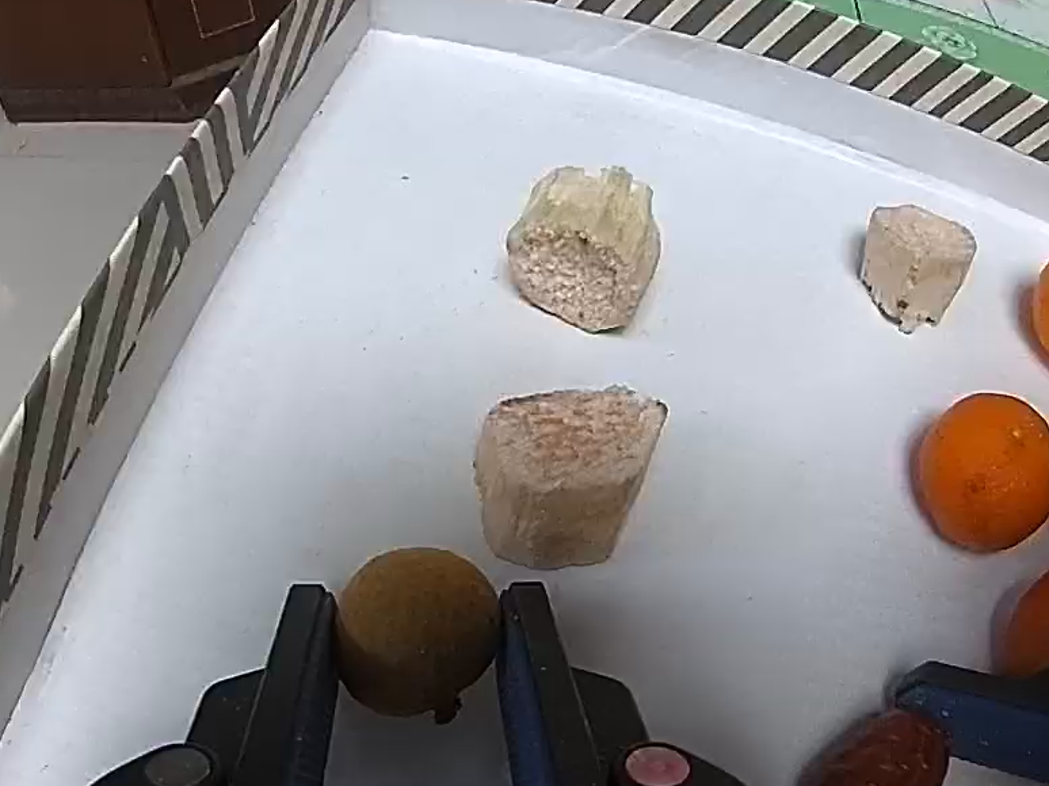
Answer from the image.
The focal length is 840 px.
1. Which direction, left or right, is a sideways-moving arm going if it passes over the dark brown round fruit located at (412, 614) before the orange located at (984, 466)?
right
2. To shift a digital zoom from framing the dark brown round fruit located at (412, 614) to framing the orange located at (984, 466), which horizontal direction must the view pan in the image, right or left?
right
